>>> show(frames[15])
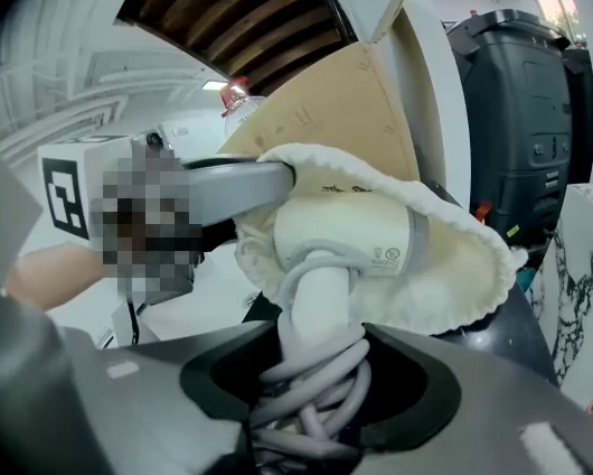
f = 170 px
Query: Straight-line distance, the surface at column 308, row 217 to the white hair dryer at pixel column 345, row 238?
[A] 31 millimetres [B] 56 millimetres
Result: A
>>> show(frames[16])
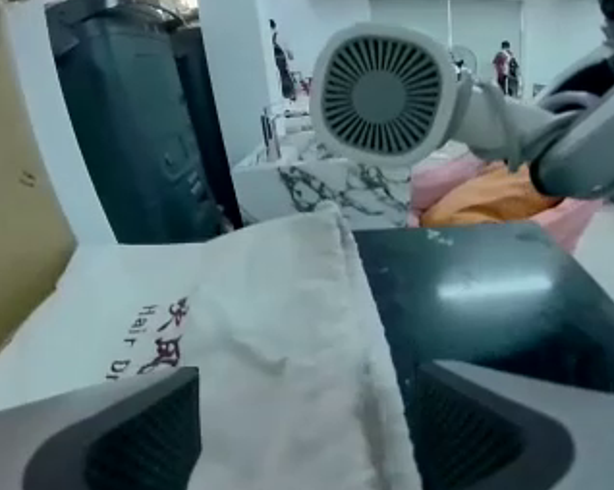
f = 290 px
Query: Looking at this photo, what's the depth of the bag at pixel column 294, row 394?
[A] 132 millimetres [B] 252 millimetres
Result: A
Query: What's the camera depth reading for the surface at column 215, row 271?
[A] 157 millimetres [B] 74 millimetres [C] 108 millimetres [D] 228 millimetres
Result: D
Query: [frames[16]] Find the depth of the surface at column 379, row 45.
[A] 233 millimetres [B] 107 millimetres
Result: B
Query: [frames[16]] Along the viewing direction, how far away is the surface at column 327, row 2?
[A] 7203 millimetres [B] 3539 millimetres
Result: B
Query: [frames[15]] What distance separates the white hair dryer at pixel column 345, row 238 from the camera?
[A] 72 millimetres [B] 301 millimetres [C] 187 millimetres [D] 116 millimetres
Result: D
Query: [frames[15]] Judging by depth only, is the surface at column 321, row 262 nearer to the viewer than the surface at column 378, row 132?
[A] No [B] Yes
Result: B
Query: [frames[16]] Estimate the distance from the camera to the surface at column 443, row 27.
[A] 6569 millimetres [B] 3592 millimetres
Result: B
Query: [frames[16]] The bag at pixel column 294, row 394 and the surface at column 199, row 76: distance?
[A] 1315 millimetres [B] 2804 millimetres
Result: A
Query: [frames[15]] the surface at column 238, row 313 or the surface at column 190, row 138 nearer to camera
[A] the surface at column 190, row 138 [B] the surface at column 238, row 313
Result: B
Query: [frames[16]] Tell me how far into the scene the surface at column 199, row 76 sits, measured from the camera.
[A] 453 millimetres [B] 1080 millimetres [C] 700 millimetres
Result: B
